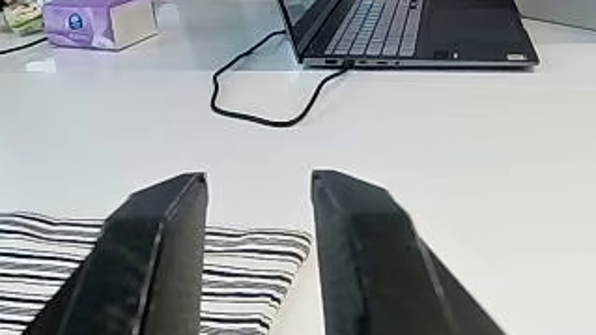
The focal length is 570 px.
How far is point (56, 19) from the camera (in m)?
0.761
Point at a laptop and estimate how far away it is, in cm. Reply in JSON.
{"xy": [387, 29], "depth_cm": 70.3}
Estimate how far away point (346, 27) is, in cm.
72.3
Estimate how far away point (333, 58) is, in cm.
62.5
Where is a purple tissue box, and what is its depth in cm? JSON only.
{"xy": [79, 19], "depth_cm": 74.6}
